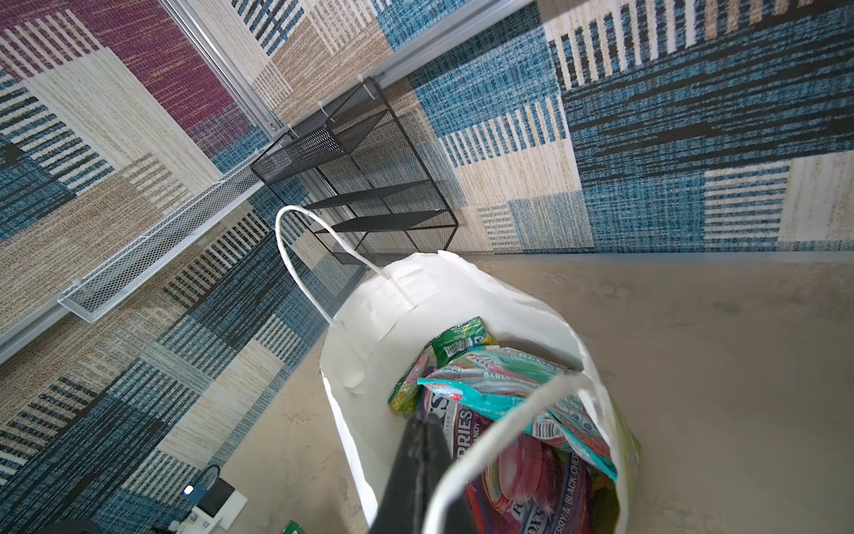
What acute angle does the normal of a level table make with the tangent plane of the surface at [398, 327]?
About 4°
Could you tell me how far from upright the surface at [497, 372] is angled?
About 58°
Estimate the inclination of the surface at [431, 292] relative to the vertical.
About 0°
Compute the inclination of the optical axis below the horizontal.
About 33°
